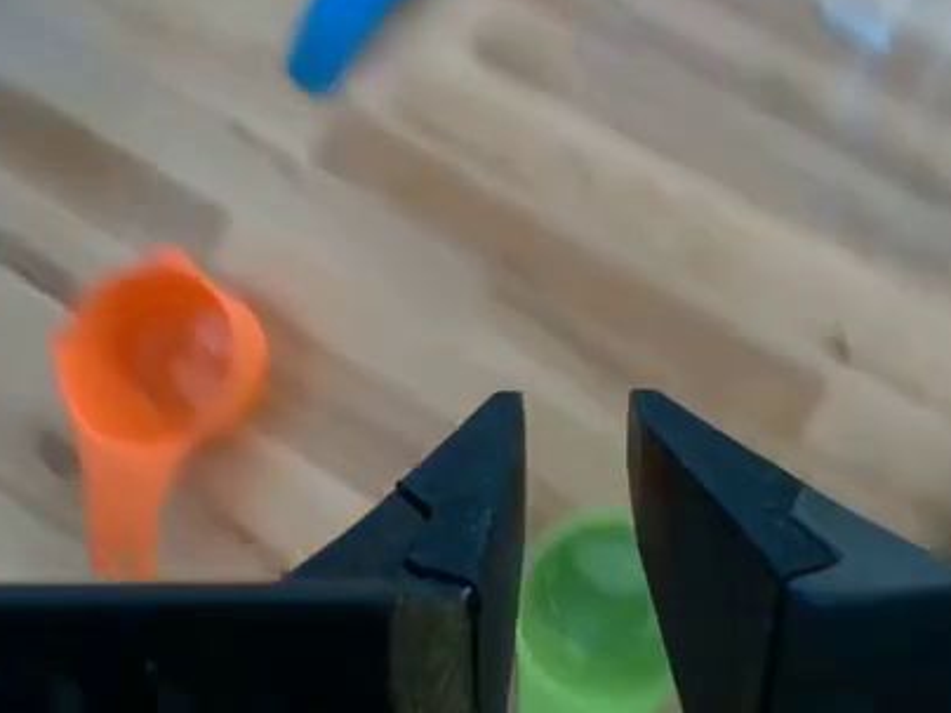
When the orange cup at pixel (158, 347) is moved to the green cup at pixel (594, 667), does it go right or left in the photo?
right
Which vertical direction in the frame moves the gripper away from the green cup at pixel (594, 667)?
up
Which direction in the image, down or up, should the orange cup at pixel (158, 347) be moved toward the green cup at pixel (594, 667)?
down
